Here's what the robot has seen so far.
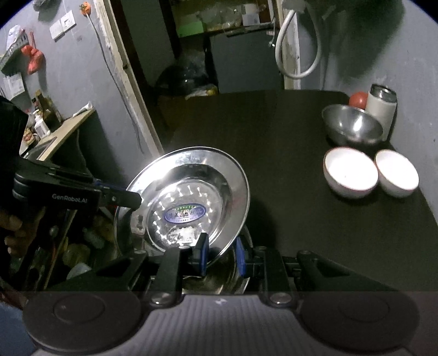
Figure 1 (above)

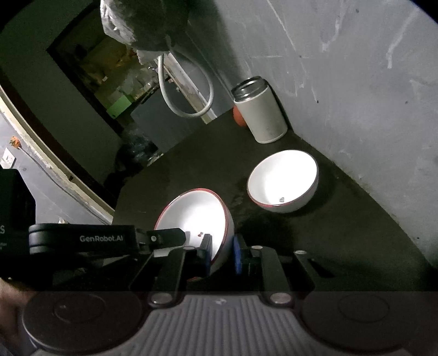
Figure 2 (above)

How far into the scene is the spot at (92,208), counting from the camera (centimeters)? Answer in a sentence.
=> Looking through the camera, the spot at (92,208) is about 90.7 centimeters away.
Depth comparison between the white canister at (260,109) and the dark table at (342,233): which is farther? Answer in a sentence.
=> When the white canister at (260,109) and the dark table at (342,233) are compared by camera distance, the farther is the white canister.
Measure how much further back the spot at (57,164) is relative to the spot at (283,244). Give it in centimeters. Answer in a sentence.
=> Compared with the spot at (283,244), the spot at (57,164) is farther from the lens by 54.0 centimeters.
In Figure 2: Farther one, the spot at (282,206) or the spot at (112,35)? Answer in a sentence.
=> Comparing the spot at (112,35) and the spot at (282,206), the more distant object is the spot at (112,35).
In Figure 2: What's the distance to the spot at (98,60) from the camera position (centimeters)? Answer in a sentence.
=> The photo places the spot at (98,60) at a depth of 138.3 centimeters.
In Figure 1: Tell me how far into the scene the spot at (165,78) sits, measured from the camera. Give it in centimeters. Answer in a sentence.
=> The distance between the lens and the spot at (165,78) is 156.3 centimeters.
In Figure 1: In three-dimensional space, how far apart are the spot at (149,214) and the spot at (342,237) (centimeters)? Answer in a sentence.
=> Taking depth into account, the spot at (149,214) and the spot at (342,237) are 23.1 centimeters apart.
